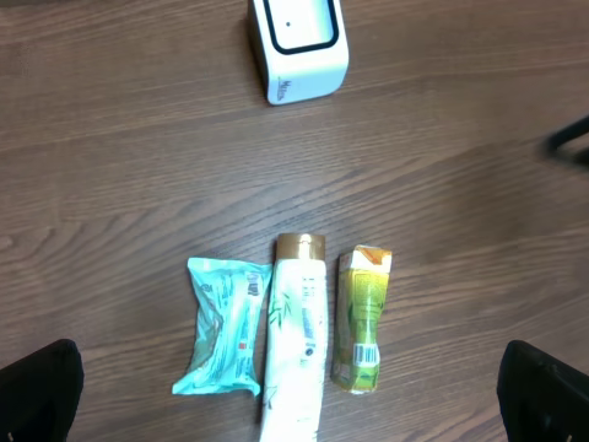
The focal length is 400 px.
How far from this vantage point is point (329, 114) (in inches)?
18.39

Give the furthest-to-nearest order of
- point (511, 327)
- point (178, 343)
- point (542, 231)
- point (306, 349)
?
1. point (542, 231)
2. point (511, 327)
3. point (178, 343)
4. point (306, 349)

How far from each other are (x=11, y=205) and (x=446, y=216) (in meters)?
0.466

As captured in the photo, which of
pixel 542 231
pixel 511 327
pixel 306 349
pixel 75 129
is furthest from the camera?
pixel 542 231

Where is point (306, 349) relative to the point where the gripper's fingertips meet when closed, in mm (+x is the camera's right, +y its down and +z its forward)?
(14, 84, 270)

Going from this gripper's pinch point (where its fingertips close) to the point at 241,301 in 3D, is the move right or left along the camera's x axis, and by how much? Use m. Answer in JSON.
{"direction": "left", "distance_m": 0.048}

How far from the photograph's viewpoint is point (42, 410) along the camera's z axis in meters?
0.079

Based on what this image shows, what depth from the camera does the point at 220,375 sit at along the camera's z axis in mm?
359

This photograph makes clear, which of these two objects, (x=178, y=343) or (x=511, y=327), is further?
(x=511, y=327)

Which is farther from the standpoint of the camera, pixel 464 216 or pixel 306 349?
pixel 464 216

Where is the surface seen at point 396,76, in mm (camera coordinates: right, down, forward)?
(126, -178, 493)

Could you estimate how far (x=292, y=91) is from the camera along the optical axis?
43.7 cm

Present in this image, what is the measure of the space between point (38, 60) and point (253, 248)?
1.019 feet

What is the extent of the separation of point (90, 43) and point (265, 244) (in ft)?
0.979

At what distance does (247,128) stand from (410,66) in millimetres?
223

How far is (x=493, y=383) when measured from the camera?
0.090 m

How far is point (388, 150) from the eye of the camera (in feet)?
1.545

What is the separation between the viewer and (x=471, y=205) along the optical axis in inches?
18.70

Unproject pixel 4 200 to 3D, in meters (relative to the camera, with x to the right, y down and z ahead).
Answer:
(-0.291, -0.020, 0.388)

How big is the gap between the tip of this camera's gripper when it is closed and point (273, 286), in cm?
29.7

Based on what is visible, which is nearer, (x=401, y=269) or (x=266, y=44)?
(x=266, y=44)

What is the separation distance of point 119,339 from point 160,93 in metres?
0.263

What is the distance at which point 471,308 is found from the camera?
44.9cm

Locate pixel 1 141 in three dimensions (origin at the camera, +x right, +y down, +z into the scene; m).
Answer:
(-0.302, -0.082, 0.399)

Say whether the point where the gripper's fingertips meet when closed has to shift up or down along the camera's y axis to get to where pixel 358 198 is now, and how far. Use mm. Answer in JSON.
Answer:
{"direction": "up", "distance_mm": 60}

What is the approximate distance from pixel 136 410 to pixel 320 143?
33.5cm

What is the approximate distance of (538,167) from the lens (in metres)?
0.501
